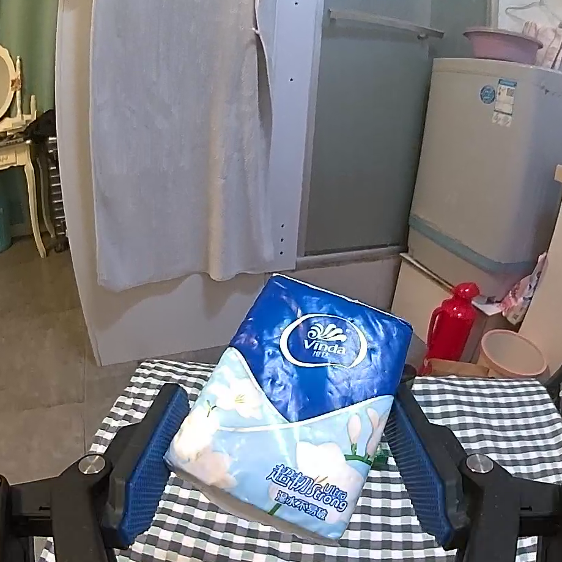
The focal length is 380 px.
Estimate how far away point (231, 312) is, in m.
1.288
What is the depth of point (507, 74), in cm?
81.6
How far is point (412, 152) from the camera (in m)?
1.288
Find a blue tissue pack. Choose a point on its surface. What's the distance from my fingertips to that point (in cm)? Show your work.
Where the fingertips would meet: at (283, 393), depth: about 13.1 cm
Blue tissue pack: at (279, 436), depth: about 9.3 cm
Ahead = object depth - fingertip depth = 9.3 - 13.1 = -3.8 cm
Right of the fingertips: about -0.1 cm
Down from the fingertips: about 0.2 cm
Distance = sqrt(ahead^2 + right^2 + down^2) = sqrt((-3.8)^2 + (-0.1)^2 + 0.2^2) = 3.8 cm
